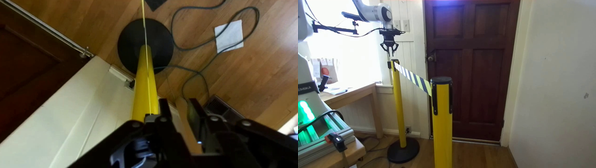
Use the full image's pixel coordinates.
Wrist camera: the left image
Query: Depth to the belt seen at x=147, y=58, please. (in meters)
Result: approx. 0.818 m
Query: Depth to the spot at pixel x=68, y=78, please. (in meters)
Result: approx. 0.871 m
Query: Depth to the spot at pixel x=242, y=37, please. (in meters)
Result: approx. 1.226 m
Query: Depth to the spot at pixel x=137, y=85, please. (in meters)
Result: approx. 0.527 m
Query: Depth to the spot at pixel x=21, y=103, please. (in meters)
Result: approx. 0.582 m
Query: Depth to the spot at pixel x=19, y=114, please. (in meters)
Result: approx. 0.543 m
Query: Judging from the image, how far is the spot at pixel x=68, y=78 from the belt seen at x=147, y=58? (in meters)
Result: approx. 0.374 m
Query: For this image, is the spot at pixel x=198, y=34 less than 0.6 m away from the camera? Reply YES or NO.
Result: NO
